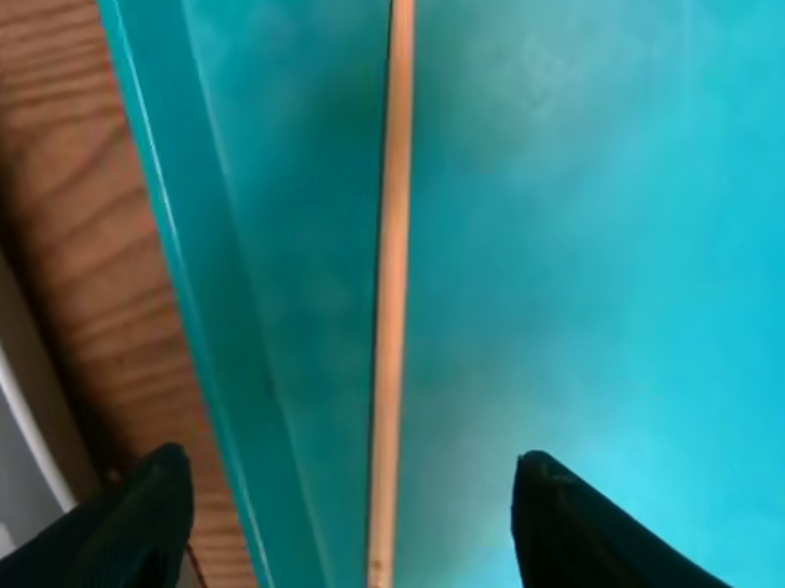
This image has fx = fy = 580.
What left-right shift would put the TCP in line with the chopstick (centimeters)?
Answer: 1.2 centimetres to the right.
From the fingertips, how far forward (along the gripper axis) is the chopstick (centimeters)?
Answer: 7.8 centimetres.
how far do the fingers have to go forward to get to the teal tray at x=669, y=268
I need it in centimeters.
Answer: 6.4 centimetres.
